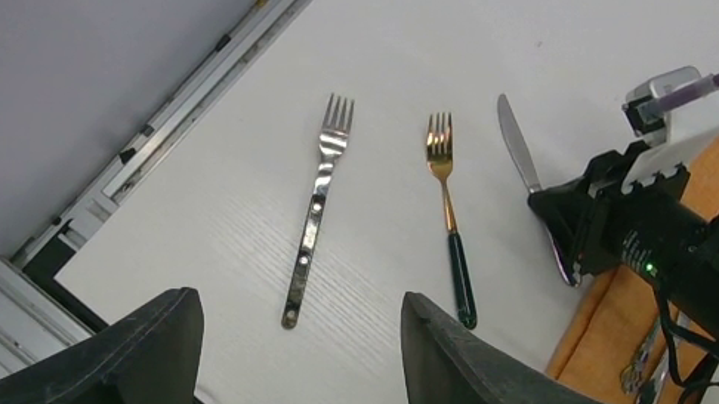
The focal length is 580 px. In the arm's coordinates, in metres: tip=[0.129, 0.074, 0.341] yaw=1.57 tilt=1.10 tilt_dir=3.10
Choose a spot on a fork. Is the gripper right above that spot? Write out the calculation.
Fork: pixel (338, 119)
Spot straight below the gripper: (279, 341)
Gap right in the picture ≈ 0.047 m
Gap up in the picture ≈ 0.196 m
Picture right, in the arm's axes = (cos(yaw), sin(yaw)) = (cos(1.57), sin(1.57)) = (0.001, 1.000)
Picture up, in the arm's axes = (-sin(yaw), cos(yaw)) = (-1.000, 0.001)
Move = gap right · picture right + gap up · picture up = 0.047 · (0.001, 1.000) + 0.196 · (-1.000, 0.001) = (-0.196, 0.047) m
Target = tip + move = (0.129, 0.074) + (-0.196, 0.047) = (-0.067, 0.121) m
Length of the move = √((-0.196)² + 0.047²) = 0.202 m
Lined up (within 0.02 m)? 0.202 ≥ 0.02, so no
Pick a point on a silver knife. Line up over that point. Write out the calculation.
Silver knife: pixel (512, 135)
Spot straight below the gripper: (279, 341)
Gap right in the picture ≈ 0.211 m
Gap up in the picture ≈ 0.192 m
Picture right, in the arm's axes = (cos(yaw), sin(yaw)) = (cos(1.57), sin(1.57)) = (0.001, 1.000)
Picture up, in the arm's axes = (-sin(yaw), cos(yaw)) = (-1.000, 0.001)
Move = gap right · picture right + gap up · picture up = 0.211 · (0.001, 1.000) + 0.192 · (-1.000, 0.001) = (-0.192, 0.211) m
Target = tip + move = (0.129, 0.074) + (-0.192, 0.211) = (-0.063, 0.285) m
Length of the move = √((-0.192)² + 0.211²) = 0.285 m
Lined up to begin with (within 0.02 m)? 0.285 ≥ 0.02, so no
